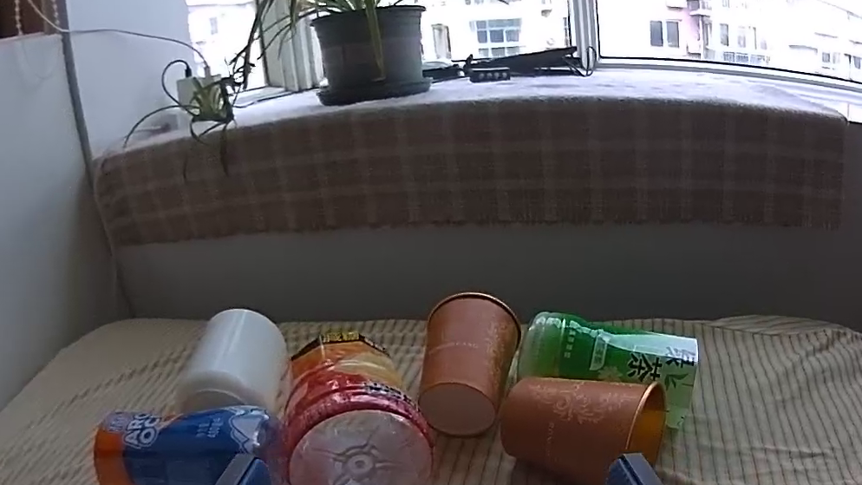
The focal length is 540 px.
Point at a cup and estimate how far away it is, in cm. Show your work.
Location: (571, 429)
Edge pixels: (579, 484), (585, 381)
Apparent span = √((585 − 579)² + (484 − 381)²) = 103 px
Actual span ≈ 5.7 cm
Distance = focal length × actual span / apparent span = 540 × 5.7 / 103 = 29.9 cm
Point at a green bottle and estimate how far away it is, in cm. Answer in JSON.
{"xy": [567, 346], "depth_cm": 33.4}
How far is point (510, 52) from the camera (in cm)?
116.3
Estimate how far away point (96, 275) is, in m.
0.64
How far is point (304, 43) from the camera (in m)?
1.16
